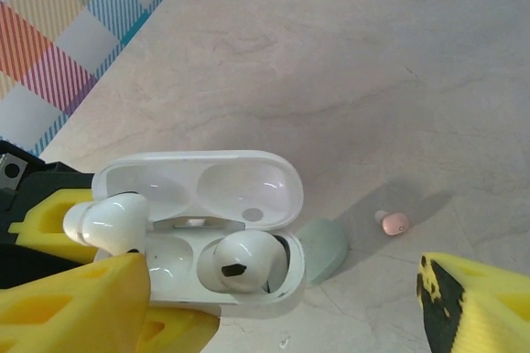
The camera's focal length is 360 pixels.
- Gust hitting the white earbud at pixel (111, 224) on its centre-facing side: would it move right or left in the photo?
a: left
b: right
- a: left
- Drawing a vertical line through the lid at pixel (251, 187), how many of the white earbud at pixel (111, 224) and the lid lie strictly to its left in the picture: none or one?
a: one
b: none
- a: one
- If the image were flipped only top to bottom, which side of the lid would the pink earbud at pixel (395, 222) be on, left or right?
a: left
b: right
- b: right
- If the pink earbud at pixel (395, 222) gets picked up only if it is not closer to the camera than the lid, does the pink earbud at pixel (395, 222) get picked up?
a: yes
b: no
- a: yes
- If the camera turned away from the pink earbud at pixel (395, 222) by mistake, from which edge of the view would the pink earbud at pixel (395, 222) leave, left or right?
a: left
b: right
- b: right
